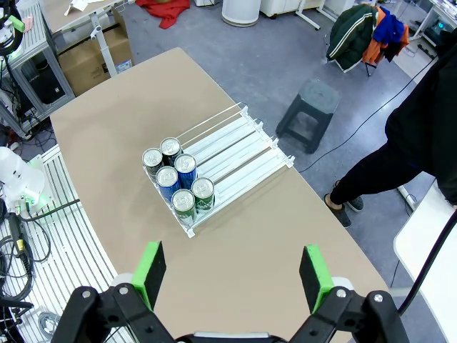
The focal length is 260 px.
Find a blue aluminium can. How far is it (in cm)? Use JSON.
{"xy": [184, 162], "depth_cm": 59.7}
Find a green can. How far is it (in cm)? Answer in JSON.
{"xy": [202, 186], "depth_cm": 57.7}
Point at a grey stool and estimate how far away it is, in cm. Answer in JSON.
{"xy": [316, 100], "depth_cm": 151.2}
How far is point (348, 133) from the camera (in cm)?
195.9
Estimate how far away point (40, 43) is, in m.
1.141
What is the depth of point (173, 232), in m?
0.670
